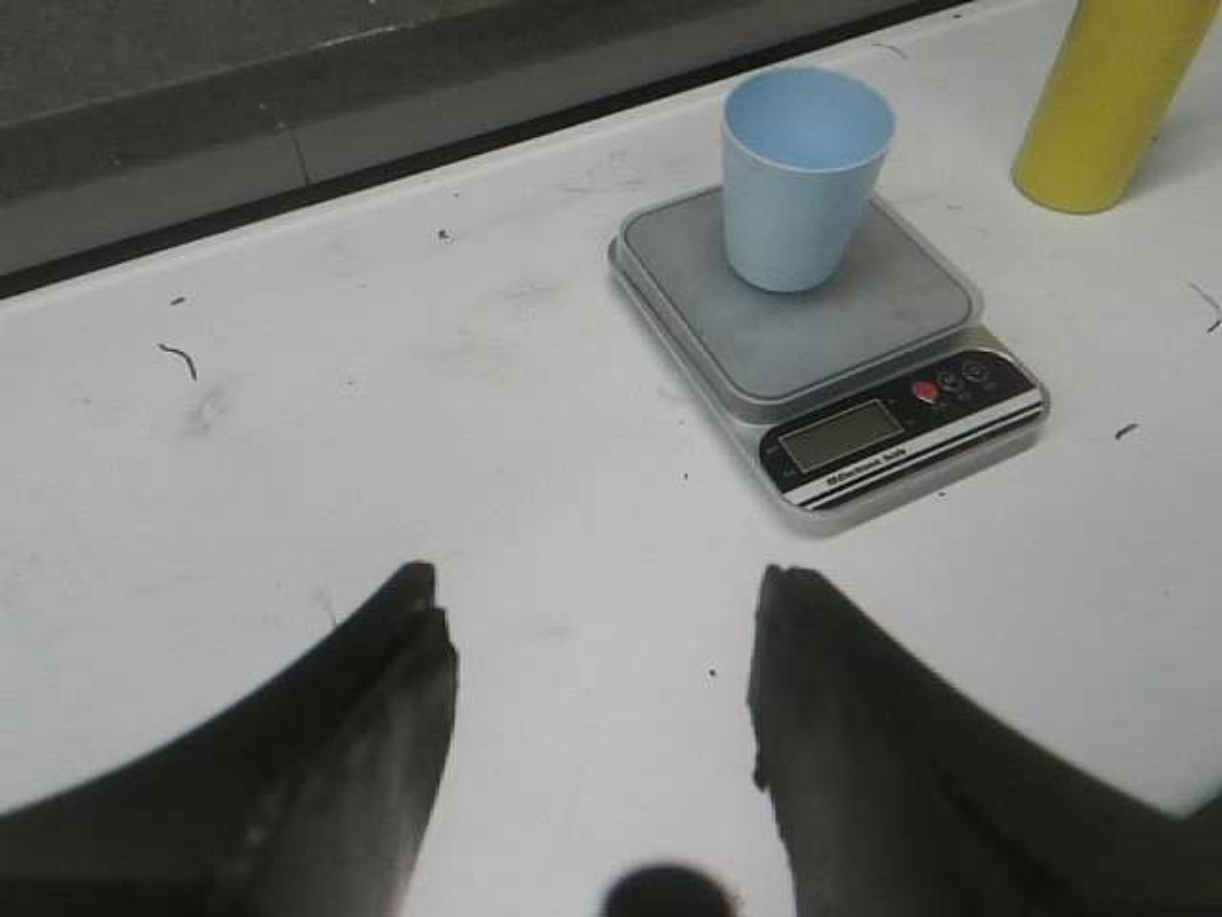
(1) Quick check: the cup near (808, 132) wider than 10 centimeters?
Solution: No
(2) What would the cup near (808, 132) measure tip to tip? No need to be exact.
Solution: 10 centimeters
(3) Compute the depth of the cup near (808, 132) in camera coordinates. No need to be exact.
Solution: 44 centimeters
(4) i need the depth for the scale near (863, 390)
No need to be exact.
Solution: 44 centimeters
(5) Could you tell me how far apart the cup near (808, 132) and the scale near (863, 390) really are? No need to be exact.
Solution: 12 centimeters
